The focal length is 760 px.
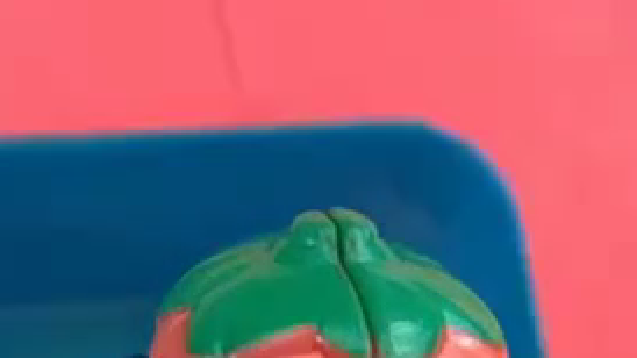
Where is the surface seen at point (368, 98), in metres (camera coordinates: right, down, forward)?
(0.013, -0.021, 0.209)

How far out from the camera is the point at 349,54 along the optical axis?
0.215m

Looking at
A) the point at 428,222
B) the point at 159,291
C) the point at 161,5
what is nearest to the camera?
the point at 428,222

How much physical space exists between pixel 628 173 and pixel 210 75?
0.376ft

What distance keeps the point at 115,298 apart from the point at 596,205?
0.411ft

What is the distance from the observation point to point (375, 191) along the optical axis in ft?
0.468

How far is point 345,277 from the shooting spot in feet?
0.270

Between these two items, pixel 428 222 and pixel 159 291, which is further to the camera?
pixel 159 291

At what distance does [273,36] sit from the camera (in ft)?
0.706

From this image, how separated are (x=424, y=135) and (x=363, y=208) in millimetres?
21

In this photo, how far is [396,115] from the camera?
208 millimetres

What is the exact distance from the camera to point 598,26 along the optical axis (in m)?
0.230

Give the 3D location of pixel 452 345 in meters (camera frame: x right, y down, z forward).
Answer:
(0.014, 0.018, 0.079)

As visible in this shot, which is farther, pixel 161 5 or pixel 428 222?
pixel 161 5

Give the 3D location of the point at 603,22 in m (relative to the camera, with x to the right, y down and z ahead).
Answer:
(0.081, -0.044, 0.231)

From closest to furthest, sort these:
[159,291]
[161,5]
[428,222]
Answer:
[428,222] → [159,291] → [161,5]

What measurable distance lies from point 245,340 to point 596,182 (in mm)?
153

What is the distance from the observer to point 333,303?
0.258ft

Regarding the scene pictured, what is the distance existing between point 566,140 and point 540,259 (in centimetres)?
3.6

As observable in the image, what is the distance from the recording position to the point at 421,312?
0.080 metres

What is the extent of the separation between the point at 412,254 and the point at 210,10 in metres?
0.144

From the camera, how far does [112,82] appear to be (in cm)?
20.2
